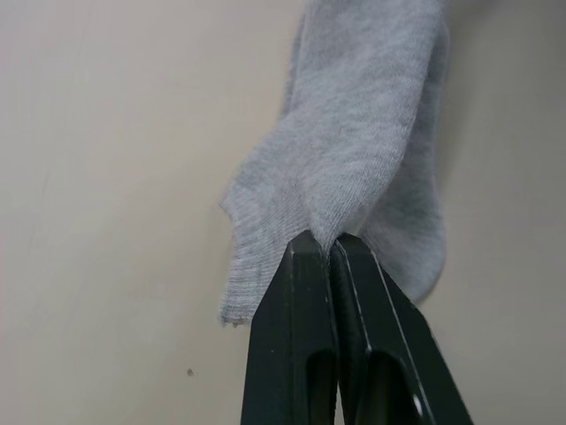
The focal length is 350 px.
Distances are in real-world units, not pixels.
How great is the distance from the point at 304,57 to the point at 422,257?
114 mm

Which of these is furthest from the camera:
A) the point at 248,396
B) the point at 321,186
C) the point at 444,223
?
the point at 444,223

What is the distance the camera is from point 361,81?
0.474 feet

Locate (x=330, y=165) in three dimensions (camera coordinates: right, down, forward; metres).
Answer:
(0.016, -0.016, 0.116)

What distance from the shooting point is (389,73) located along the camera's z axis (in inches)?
5.37

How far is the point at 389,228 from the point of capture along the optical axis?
5.38 inches

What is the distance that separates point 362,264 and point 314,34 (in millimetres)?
144

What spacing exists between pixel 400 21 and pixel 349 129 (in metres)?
0.063

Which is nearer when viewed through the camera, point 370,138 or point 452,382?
point 452,382

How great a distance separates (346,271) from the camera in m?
0.071

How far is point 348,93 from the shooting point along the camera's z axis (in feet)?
0.476

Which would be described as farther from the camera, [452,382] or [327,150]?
[327,150]

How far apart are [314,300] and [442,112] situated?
14.8cm

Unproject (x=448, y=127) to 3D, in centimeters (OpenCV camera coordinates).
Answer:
(8.2, -4.2, 17.0)

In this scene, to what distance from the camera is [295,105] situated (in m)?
0.172

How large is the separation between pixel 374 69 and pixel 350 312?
0.371 feet

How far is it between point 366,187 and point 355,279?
4.0cm

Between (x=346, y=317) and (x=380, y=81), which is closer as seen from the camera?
(x=346, y=317)

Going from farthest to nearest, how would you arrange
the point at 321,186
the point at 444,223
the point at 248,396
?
the point at 444,223 → the point at 321,186 → the point at 248,396

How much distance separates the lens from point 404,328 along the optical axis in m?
0.061

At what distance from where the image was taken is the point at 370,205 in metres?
0.102

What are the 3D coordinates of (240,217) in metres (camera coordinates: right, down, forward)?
(-0.017, 0.002, 0.139)

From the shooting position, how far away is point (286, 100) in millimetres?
189
